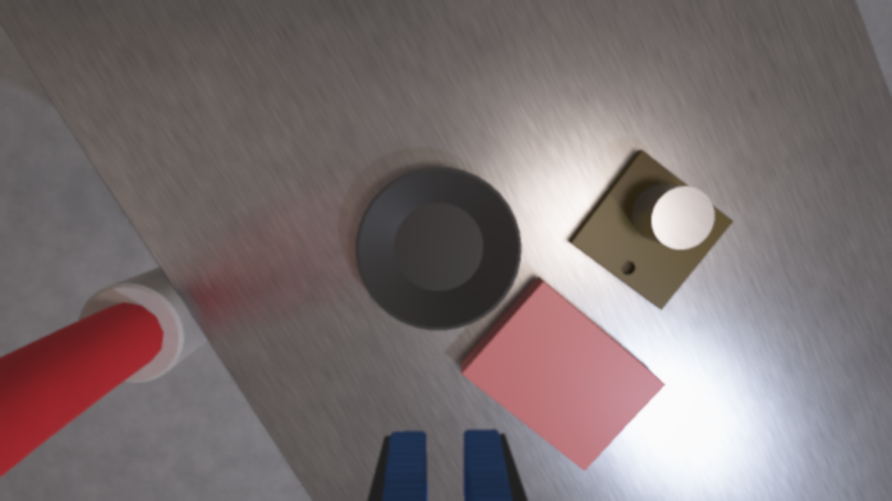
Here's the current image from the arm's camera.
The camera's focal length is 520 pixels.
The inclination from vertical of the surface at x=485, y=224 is 61°.
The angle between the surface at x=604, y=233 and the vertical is 90°.
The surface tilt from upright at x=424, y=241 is 90°.
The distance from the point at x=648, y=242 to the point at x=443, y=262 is 18.1 cm.
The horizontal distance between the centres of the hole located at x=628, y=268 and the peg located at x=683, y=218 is 5.5 cm.
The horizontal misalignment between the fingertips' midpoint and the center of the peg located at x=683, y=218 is 19.9 cm.
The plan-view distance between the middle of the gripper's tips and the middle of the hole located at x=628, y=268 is 17.3 cm.
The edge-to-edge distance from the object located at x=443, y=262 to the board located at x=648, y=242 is 4.6 cm.
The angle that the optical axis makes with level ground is 80°.
